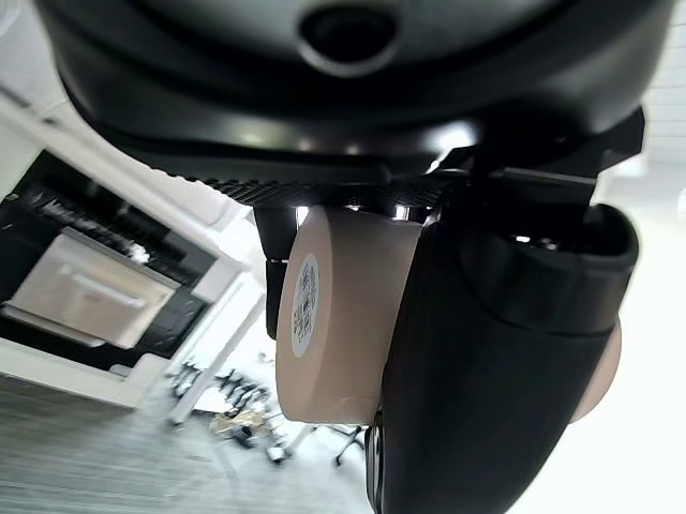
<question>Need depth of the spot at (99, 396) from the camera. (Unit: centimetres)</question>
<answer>Approximately 105.4 centimetres.</answer>
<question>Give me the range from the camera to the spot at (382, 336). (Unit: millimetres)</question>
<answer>Roughly 79 millimetres.</answer>
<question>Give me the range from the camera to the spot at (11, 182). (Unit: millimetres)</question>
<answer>Approximately 861 millimetres.</answer>
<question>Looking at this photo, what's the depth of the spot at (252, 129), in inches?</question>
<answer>2.0 inches, roughly.</answer>
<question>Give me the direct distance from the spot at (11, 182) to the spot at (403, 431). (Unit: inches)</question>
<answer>approx 49.9 inches</answer>
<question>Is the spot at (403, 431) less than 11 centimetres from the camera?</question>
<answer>yes</answer>
